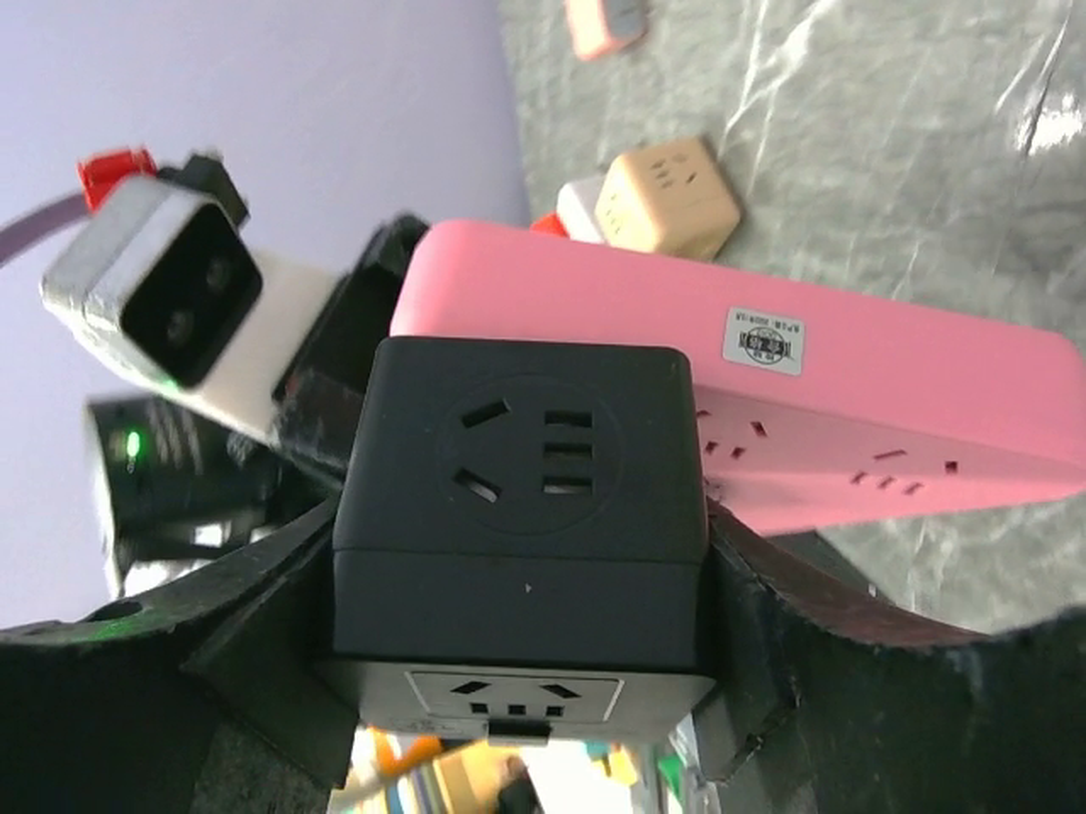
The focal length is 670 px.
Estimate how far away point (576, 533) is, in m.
0.101
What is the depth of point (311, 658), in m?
0.096
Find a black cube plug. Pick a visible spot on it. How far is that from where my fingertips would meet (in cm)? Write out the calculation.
Where the fingertips would meet: at (531, 486), depth ≈ 14.9 cm
Black cube plug: at (521, 585), depth ≈ 9.7 cm
Forward = object depth - fingertip depth = 9.7 - 14.9 = -5.2 cm
Right of the fingertips ≈ 0.0 cm
Down from the fingertips ≈ 0.8 cm
Distance = √(forward² + right² + down²) = √((-5.2)² + 0.0² + 0.8²) = 5.3 cm
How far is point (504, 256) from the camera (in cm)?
14.4
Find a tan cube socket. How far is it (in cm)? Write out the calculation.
Pixel: (666, 199)
Edges: (604, 185), (735, 204)
Span in the image = √((735 - 604)² + (204 - 185)²) = 132 px
True span ≈ 7.3 cm
Depth = focal length × true span / span in the image = 670 × 7.3 / 132 = 37.1 cm
